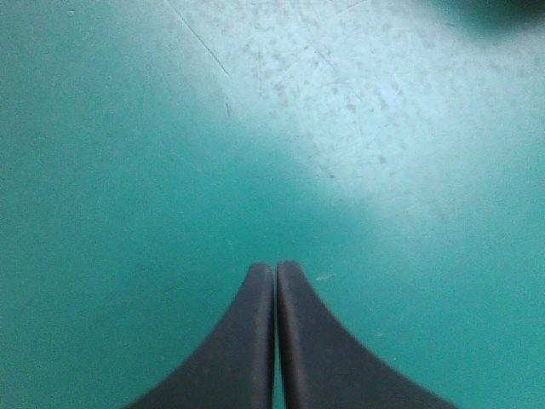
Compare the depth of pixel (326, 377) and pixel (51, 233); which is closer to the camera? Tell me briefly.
Pixel (326, 377), it seems.
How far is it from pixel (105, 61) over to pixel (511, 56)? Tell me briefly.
~0.195 m
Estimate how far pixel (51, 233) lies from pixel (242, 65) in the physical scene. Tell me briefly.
Straight line: 0.130 m.
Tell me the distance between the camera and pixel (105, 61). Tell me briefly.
Somewhere near 0.208 m.
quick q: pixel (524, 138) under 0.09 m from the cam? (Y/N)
N
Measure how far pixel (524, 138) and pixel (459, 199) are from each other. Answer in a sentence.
That's roughly 0.042 m.
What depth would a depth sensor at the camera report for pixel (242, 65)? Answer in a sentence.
I'd say 0.206 m.
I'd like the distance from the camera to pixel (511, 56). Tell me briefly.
Around 0.201 m.
